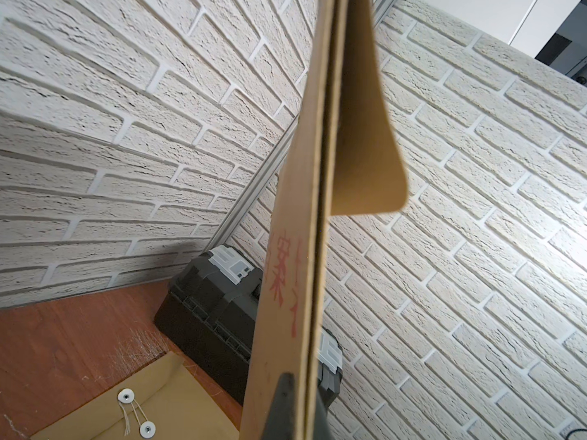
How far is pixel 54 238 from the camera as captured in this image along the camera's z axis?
0.460 meters

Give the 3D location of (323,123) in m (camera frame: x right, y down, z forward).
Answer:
(0.009, -0.026, 0.080)

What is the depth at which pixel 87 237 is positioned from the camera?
1.672 ft

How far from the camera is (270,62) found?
572mm

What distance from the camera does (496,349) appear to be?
2.066ft

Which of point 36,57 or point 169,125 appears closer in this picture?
point 36,57

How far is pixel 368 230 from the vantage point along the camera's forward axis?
0.736 m

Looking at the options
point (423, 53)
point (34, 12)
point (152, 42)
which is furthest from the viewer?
point (423, 53)

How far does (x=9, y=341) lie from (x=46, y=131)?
11.85 inches

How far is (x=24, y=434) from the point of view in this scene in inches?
13.82

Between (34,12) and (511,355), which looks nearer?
(34,12)

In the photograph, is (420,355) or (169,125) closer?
(169,125)

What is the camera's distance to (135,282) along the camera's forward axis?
695 millimetres

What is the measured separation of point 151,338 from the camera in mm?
579

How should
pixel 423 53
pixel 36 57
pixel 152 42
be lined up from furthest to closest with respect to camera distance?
pixel 423 53 → pixel 152 42 → pixel 36 57

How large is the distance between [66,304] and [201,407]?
1.012 ft

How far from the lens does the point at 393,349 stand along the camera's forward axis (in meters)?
0.711

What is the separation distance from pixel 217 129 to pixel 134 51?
0.715ft

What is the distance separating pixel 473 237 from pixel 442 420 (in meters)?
0.423

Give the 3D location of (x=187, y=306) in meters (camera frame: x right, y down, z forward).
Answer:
(-0.218, 0.166, 0.574)

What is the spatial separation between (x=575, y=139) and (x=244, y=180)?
76.8 cm

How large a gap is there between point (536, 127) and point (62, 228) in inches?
37.29

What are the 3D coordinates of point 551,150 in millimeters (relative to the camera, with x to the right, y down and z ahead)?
(560, -141, 597)
